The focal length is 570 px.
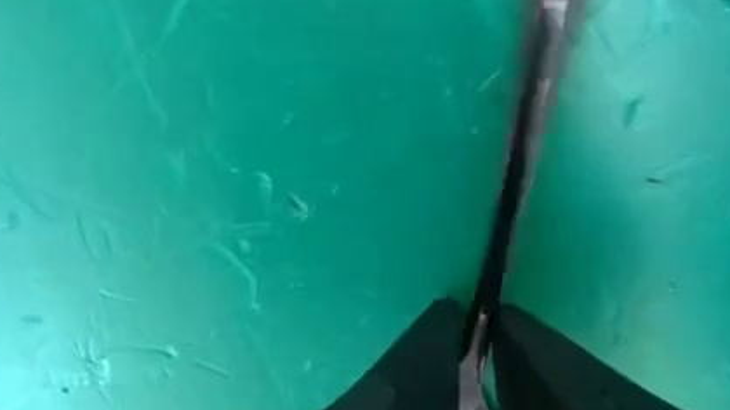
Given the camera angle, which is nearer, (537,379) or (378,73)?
(537,379)

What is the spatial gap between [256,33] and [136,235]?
0.044 m

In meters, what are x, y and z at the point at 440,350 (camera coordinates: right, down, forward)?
(0.011, 0.021, 0.079)

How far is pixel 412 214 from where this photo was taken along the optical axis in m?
0.099

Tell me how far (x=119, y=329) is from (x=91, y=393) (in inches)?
0.68

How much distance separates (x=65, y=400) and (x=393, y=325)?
7.2cm

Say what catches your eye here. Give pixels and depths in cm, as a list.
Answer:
- dark plain metal spoon [520,172]: 9.4 cm

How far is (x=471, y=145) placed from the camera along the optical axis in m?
0.094

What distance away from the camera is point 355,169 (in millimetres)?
99

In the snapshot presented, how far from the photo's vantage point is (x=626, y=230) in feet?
0.308

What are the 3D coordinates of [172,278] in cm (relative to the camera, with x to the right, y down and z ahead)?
(-3.6, 1.4, 11.0)

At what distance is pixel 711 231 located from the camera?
91 mm

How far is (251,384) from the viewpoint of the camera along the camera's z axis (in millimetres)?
113

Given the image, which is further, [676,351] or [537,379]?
[676,351]

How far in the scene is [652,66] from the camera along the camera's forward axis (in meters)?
0.087

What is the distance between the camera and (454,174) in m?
0.096

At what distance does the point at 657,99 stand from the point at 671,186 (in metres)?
0.015
